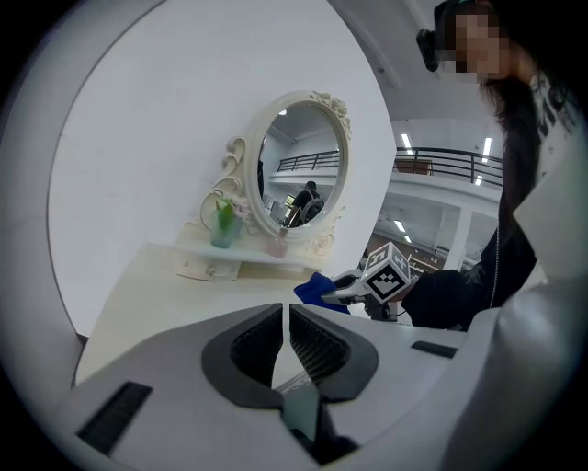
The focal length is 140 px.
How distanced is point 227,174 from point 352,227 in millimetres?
785

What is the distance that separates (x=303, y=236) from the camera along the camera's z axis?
632mm

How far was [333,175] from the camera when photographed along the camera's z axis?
2.246 feet

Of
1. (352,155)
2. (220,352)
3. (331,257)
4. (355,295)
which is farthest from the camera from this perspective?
(331,257)

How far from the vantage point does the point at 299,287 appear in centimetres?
33.6

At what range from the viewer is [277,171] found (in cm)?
50.9

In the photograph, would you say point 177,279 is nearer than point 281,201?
Yes

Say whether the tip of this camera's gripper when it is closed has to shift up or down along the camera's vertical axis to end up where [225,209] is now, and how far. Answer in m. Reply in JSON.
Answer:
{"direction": "up", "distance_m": 0.121}

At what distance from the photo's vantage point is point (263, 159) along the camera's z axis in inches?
18.09

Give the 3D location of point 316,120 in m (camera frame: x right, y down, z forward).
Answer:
(0.109, -0.517, 0.520)

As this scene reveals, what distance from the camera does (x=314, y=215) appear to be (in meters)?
0.693

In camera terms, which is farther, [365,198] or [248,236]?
[365,198]

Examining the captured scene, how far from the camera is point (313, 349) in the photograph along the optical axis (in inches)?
2.93

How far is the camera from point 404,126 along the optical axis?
2974mm

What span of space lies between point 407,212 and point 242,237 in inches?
174.38

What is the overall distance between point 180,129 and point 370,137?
1.005 meters

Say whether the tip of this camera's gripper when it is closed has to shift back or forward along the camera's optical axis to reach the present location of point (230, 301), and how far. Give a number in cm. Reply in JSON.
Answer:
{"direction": "forward", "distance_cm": 19.8}

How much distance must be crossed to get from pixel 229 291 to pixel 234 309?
0.069m

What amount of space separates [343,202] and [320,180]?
181mm

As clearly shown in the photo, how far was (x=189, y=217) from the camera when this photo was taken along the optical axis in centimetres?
40.3

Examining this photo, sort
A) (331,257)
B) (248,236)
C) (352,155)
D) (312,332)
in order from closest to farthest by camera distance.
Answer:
1. (312,332)
2. (248,236)
3. (352,155)
4. (331,257)

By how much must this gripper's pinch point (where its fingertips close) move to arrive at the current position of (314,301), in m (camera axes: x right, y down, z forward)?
(0.046, 0.109, 0.208)

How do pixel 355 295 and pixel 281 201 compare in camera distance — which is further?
pixel 281 201

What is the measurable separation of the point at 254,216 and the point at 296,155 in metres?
0.312

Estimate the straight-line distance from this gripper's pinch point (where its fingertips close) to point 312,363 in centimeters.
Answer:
5.0

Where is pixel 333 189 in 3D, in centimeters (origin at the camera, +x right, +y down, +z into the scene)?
(22.4, -24.4, 71.2)

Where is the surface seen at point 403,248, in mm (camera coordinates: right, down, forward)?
(4172, 517, 4378)
